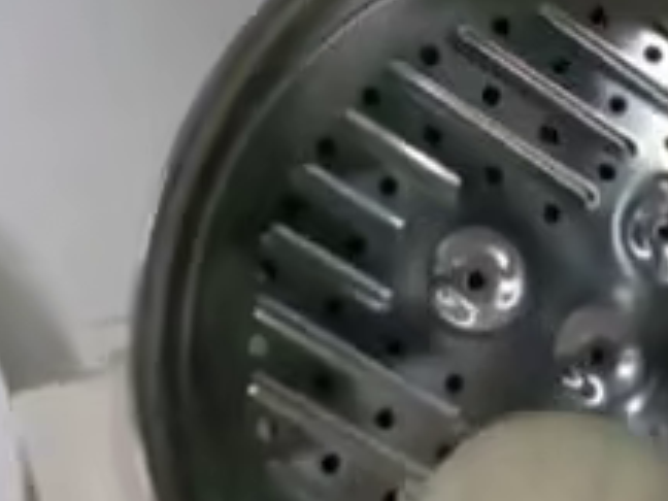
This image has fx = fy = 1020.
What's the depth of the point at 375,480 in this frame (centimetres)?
34.7 centimetres.
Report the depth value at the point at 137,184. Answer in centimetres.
49.8 centimetres.
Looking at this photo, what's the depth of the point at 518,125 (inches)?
14.0 inches.
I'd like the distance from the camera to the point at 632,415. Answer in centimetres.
35.2 centimetres.
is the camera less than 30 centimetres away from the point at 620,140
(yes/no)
No.
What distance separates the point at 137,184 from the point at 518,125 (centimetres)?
20.9 centimetres.
